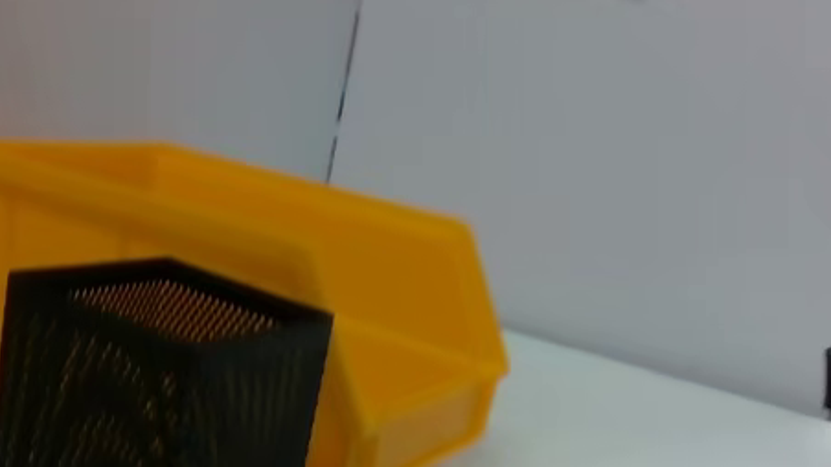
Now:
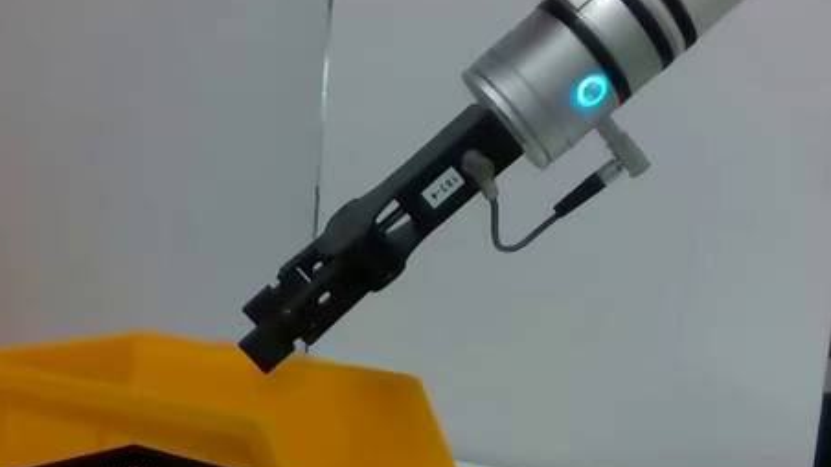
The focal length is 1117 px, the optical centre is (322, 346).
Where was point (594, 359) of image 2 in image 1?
[637, 227]
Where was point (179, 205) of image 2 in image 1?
[217, 7]
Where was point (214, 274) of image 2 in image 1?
[245, 91]
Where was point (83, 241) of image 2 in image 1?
[112, 34]
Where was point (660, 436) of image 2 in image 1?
[694, 315]
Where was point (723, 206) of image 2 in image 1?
[802, 75]
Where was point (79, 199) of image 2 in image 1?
out of view
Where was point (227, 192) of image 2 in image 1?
[268, 0]
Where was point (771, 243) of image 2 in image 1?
out of view
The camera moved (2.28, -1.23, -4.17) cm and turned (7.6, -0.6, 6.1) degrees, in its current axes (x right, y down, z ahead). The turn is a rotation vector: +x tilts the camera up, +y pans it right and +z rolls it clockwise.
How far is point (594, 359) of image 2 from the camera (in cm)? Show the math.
Same point in image 1: (637, 227)
Lens distortion: small
Corrected for the turn = (637, 227) rotated by (-7.6, 0.6, -6.1) degrees = (641, 342)
Parallax in x = 641 − 594 = 47 px
Pixels from centre = 641 − 322 = 319 px
Depth = (focal length × move right − pixels from centre × move ahead) ÷ parallax = (1117 × 2.28 − 319 × (-4.17)) ÷ 47 = (2546.76 − (-1330.23)) ÷ 47 = 3876.99 ÷ 47 = 82.5 cm
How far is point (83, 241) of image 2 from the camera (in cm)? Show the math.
Same point in image 1: (112, 34)
Lens distortion: small
Corrected for the turn = (112, 34) rotated by (-7.6, 0.6, -6.1) degrees = (106, 212)
Parallax in y = 212 − 241 = -29 px
Pixels from centre = 212 − 346 = -134 px
Depth = (focal length × move down − pixels from centre × move ahead) ÷ parallax = (1117 × (-1.23) − (-134) × (-4.17)) ÷ (-29) = (-1373.91 − 558.78) ÷ (-29) = -1932.69 ÷ (-29) = 66.6 cm
